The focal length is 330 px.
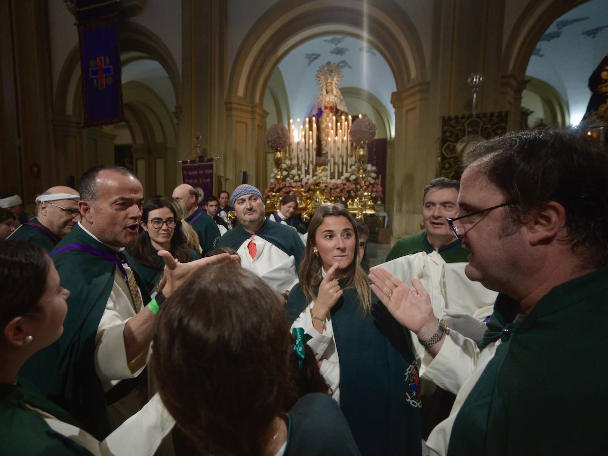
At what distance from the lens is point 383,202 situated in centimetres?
1519

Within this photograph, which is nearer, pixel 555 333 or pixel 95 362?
pixel 555 333

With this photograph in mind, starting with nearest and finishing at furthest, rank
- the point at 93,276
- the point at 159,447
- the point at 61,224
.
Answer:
the point at 159,447 → the point at 93,276 → the point at 61,224

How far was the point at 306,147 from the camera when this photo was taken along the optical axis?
297 inches

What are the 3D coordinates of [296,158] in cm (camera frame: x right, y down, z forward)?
(-18, -157, 742)

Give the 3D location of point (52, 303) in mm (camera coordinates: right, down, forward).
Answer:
(-848, 254, 1102)

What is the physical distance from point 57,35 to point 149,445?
42.5ft

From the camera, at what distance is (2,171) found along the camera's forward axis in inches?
390

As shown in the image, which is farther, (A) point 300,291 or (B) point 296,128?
(B) point 296,128

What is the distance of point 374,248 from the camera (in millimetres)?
8410

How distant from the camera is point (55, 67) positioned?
998 cm

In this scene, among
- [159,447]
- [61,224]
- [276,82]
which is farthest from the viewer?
[276,82]

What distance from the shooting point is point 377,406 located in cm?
182

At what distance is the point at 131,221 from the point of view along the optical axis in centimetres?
205

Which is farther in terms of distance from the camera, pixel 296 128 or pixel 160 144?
pixel 160 144

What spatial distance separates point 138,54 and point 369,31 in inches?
289

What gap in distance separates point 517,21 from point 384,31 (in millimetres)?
2551

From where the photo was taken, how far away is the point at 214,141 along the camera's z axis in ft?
27.2

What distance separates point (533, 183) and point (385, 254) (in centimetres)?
696

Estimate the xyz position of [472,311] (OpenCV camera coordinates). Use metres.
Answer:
(1.23, 0.61, 2.40)

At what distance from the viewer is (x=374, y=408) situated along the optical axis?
5.98ft

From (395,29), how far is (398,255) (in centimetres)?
622

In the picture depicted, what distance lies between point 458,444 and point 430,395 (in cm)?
170
